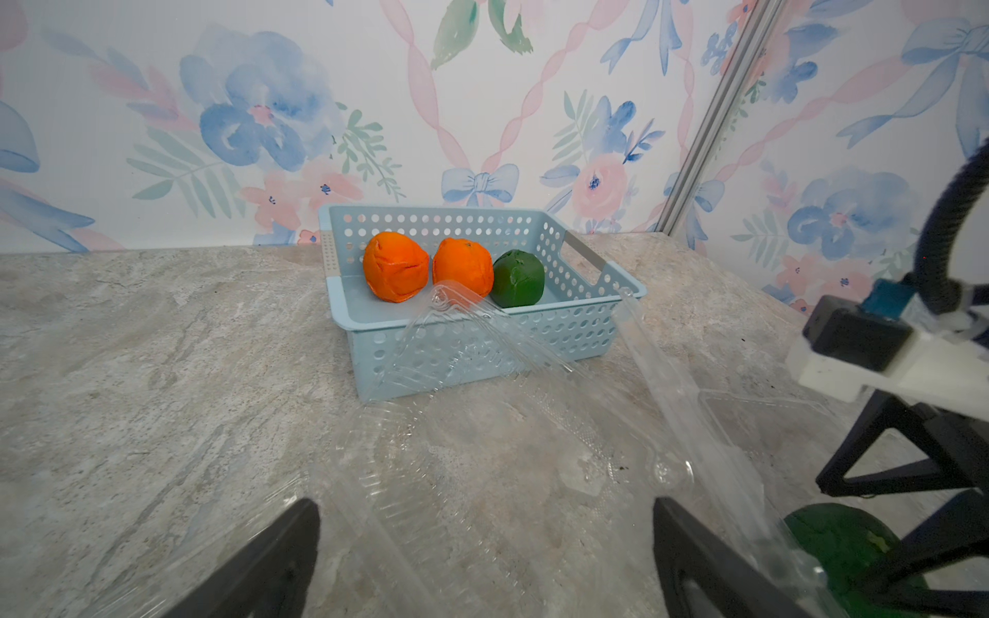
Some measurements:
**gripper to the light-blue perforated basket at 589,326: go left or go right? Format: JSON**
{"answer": "right"}

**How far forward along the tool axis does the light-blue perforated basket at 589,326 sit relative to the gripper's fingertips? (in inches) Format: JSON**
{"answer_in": 9.6}

